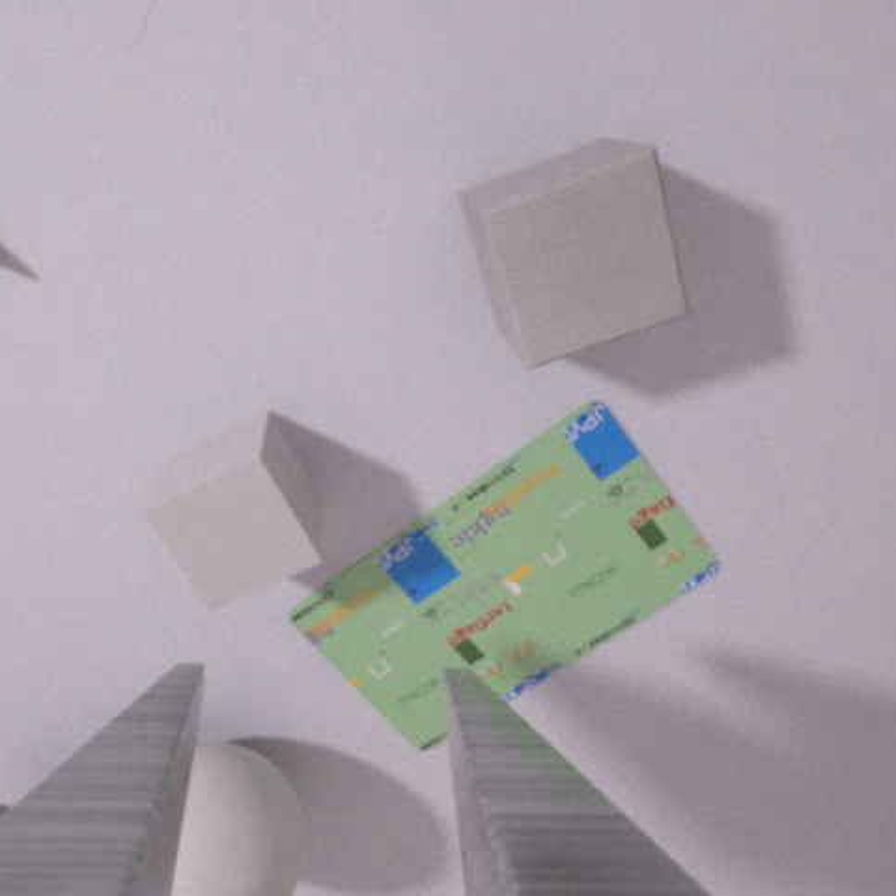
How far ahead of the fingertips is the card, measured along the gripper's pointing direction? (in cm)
5.3 cm
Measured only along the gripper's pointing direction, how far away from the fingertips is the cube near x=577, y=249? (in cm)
2.8 cm
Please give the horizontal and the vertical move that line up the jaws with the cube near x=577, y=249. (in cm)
right by 4.1 cm, then up by 6.3 cm
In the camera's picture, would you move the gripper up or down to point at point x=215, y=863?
down
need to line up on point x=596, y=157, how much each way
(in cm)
right by 4.5 cm, then up by 7.6 cm
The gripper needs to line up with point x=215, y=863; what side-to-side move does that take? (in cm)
left by 2.3 cm
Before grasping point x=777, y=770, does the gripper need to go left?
no
